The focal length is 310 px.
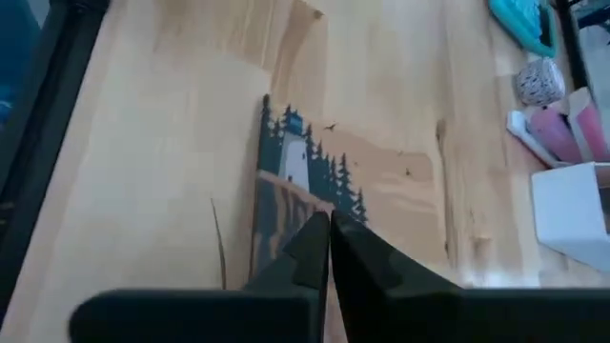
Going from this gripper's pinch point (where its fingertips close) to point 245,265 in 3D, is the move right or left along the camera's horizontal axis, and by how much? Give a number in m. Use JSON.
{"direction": "left", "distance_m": 0.041}

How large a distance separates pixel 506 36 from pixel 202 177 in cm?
50.9

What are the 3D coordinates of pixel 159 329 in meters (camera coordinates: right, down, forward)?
(-0.016, 0.018, 0.035)

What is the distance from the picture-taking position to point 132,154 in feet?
0.478

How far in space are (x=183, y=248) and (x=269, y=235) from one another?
4.6 cm

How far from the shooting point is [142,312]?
0.111 feet

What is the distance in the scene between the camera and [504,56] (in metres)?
0.438

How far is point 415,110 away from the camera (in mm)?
282

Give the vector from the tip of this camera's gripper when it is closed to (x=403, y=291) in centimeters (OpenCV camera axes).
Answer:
(0.7, 0.3, -5.4)

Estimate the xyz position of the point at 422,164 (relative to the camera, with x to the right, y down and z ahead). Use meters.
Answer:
(0.102, -0.006, 0.268)

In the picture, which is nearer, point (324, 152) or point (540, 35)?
point (324, 152)

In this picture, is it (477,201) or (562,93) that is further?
(562,93)

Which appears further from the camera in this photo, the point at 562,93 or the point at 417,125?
the point at 562,93

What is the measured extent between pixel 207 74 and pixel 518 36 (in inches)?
19.63

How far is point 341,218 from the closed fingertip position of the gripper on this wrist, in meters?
0.014

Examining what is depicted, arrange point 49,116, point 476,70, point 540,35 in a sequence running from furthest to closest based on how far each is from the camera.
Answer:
point 540,35, point 476,70, point 49,116

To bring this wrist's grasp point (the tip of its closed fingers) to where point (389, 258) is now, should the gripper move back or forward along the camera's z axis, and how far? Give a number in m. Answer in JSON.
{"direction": "back", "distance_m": 0.040}

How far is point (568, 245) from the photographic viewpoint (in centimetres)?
34.9

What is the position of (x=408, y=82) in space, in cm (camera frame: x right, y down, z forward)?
(9.7, -8.3, 28.8)

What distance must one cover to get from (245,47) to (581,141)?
41.4 centimetres

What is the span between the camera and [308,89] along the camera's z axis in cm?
21.6

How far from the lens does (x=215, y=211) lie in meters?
0.160

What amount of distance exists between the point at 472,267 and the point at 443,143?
0.115 meters

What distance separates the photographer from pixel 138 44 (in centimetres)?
16.1

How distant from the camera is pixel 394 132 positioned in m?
0.257

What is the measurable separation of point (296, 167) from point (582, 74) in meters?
0.686

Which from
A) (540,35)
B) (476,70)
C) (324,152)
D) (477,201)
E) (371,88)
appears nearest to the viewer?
(324,152)
